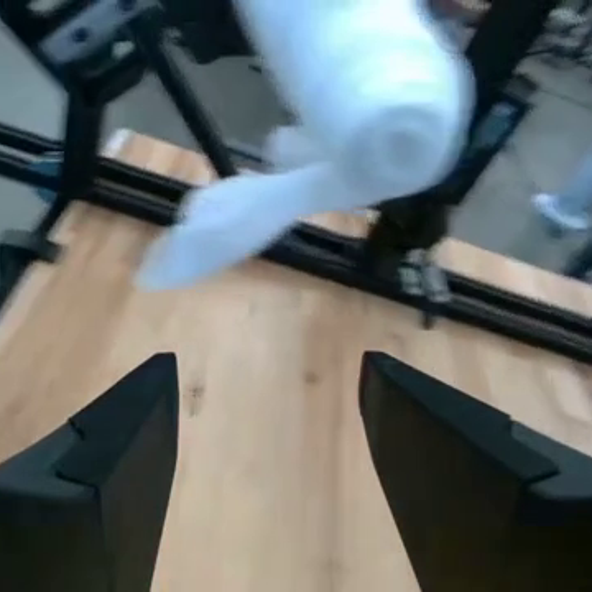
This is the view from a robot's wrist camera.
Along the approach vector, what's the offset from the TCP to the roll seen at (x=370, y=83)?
About 0.3 inches
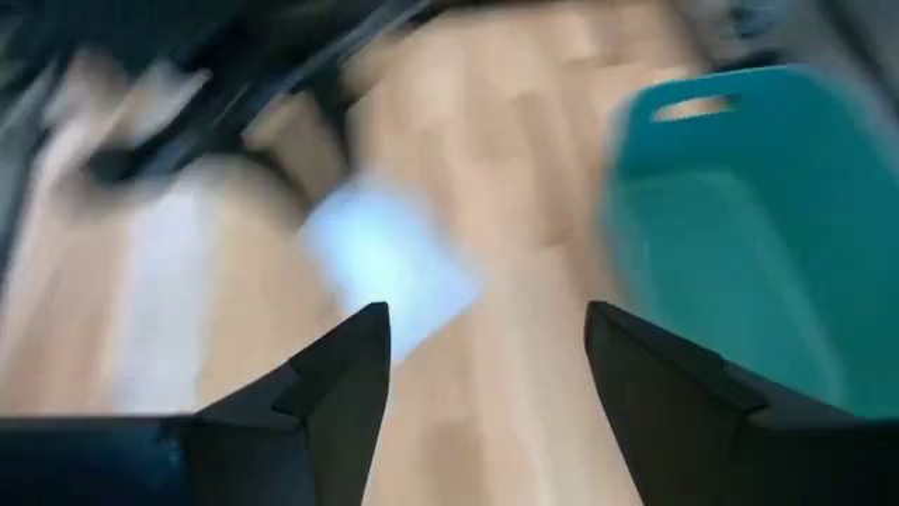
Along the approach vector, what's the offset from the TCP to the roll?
About 11.4 inches
